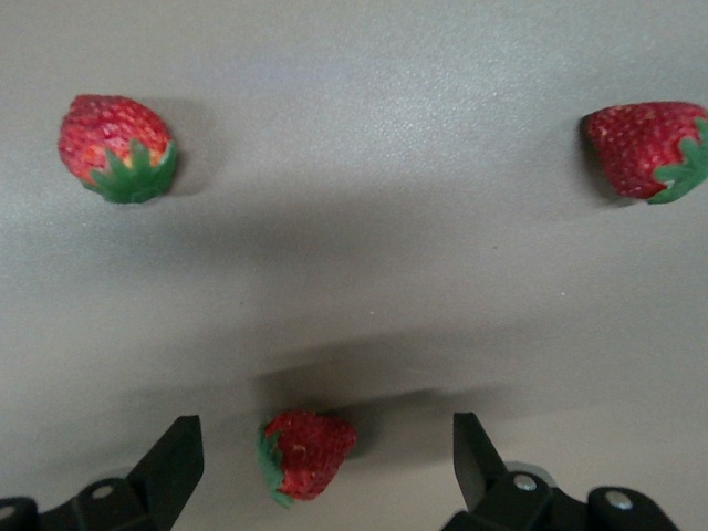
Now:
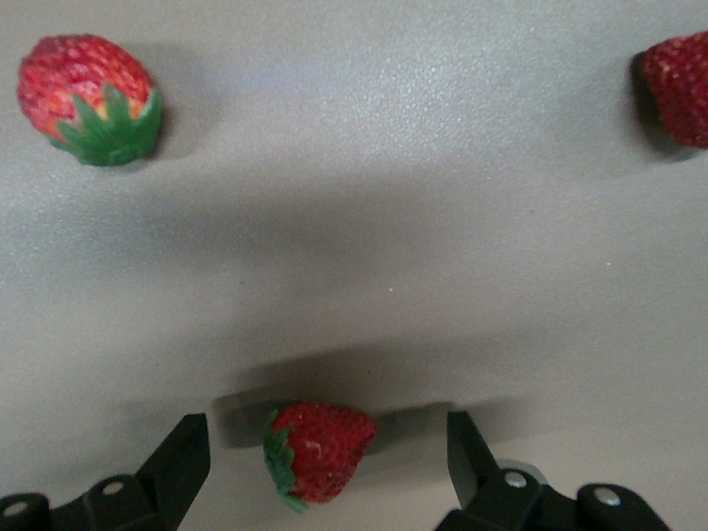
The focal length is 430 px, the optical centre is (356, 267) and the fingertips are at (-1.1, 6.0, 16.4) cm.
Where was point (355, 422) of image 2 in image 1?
[338, 428]
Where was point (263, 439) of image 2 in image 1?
[256, 440]
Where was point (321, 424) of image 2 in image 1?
[307, 430]
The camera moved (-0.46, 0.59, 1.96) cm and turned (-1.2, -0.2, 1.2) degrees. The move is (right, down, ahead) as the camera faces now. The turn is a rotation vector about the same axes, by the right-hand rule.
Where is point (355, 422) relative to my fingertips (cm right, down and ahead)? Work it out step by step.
In image 1: (338, 428)
Lens distortion: small
Without the rotation = (338, 428) rotated by (1.2, 0.2, -1.2) degrees = (343, 418)
Shift in x = 343 − 355 = -12 px
Pixels from centre = 343 − 356 = -13 px
Depth = (focal length × move right − pixels from centre × move ahead) ÷ shift = (430 × (-0.46) − (-13) × 1.96) ÷ (-12) = (-197.8 − (-25.48)) ÷ (-12) = -172.32 ÷ (-12) = 14.4 cm
Right of the camera = (x − centre x) × depth ÷ focal length = (355 − 356) × 14.4 ÷ 430 = 0.0 cm
Down from the camera = (y − centre y) × depth ÷ focal length = (422 − 267) × 14.4 ÷ 430 = 5.2 cm
From the fingertips = (right, down, depth) − fingertips = (0.0, 5.2, 14.4) − (-1.1, 6.0, 16.4) = (1.1, -0.8, -2.0) cm
Would closing now pinch that exact spot? maybe
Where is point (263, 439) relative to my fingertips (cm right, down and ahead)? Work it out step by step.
In image 1: (256, 440)
Lens distortion: small
Without the rotation = (256, 440) rotated by (1.2, 0.2, -1.2) degrees = (262, 432)
Shift in y = 432 − 439 = -7 px, too small to triangulate
Depth by eye ≈ 14.4 cm
Right of the camera = (x − centre x) × depth ÷ focal length = (263 − 356) × 14.4 ÷ 430 = -3.1 cm
Down from the camera = (y − centre y) × depth ÷ focal length = (439 − 267) × 14.4 ÷ 430 = 5.8 cm
From the fingertips = (right, down, depth) − fingertips = (-3.1, 5.8, 14.4) − (-1.1, 6.0, 16.4) = (-2.0, -0.2, -2.0) cm
Would closing now pinch that exact spot? maybe
